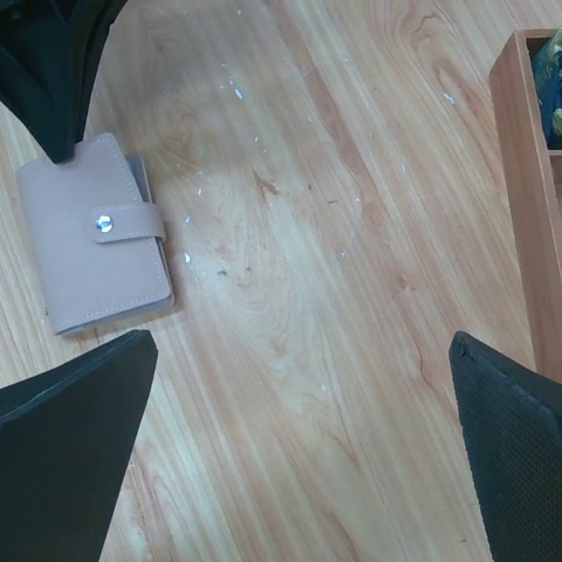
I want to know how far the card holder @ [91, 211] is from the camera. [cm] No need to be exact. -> 30
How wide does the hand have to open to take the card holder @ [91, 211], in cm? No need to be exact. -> 8
